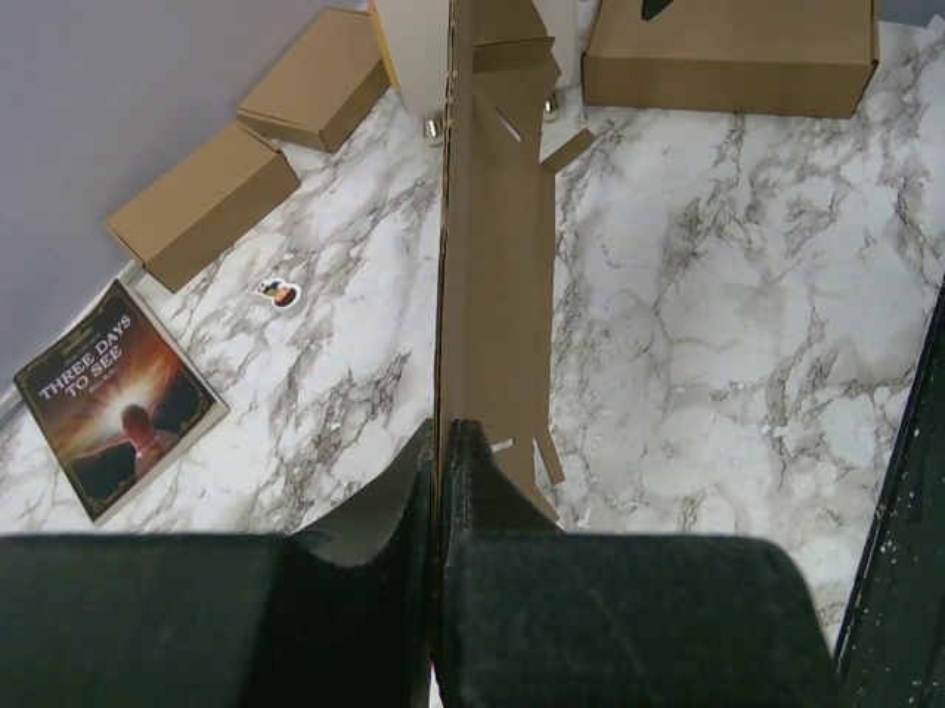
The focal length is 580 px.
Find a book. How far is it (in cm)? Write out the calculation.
Location: (115, 398)
Endpoints: (53, 450), (175, 345)
Apparent span = √((175 − 53)² + (450 − 345)²) = 161 px
Real span ≈ 14.6 cm
Depth = focal length × real span ÷ apparent span = 580 × 14.6 ÷ 161 = 52.6 cm
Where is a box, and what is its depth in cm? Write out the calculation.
Location: (192, 214)
Endpoints: (137, 258), (270, 146)
Apparent span = √((270 − 137)² + (258 − 146)²) = 174 px
Real span ≈ 17.6 cm
Depth = focal length × real span ÷ apparent span = 580 × 17.6 ÷ 174 = 58.7 cm
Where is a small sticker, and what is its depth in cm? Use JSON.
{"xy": [284, 294], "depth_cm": 55.8}
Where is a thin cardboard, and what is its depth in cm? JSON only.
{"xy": [330, 80], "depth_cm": 66.9}
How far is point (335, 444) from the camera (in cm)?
49.4
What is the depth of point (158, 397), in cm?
53.1
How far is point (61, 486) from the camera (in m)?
0.523
